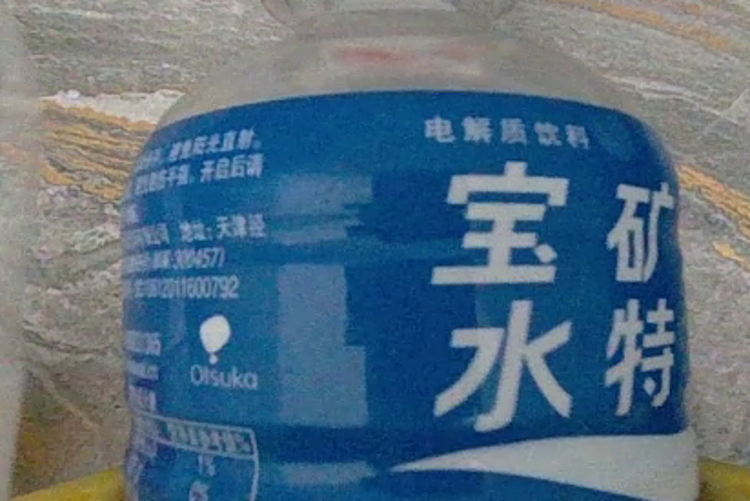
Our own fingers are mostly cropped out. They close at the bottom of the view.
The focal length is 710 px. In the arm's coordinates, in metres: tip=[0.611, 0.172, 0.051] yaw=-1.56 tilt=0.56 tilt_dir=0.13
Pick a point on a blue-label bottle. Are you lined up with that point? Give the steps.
Blue-label bottle: pixel (403, 301)
Where the gripper would land: (412, 497)
Offset right in the picture ≈ 0.001 m
Offset up in the picture ≈ 0.025 m
Picture right, in the arm's axes = (cos(yaw), sin(yaw)) = (cos(-1.56), sin(-1.56)) = (0.011, -1.000)
Picture up, in the arm's axes = (-sin(yaw), cos(yaw)) = (1.000, 0.011)
Move = offset right × picture right + offset up × picture up = 0.001 × (0.011, -1.000) + 0.025 × (1.000, 0.011) = (0.025, -0.001) m
Target = tip + move = (0.611, 0.172) + (0.025, -0.001) = (0.636, 0.171) m
Length of the move = √(0.025² + (-0.001)²) = 0.025 m
Lined up (within 0.02 m)? 0.025 ≥ 0.02, so no
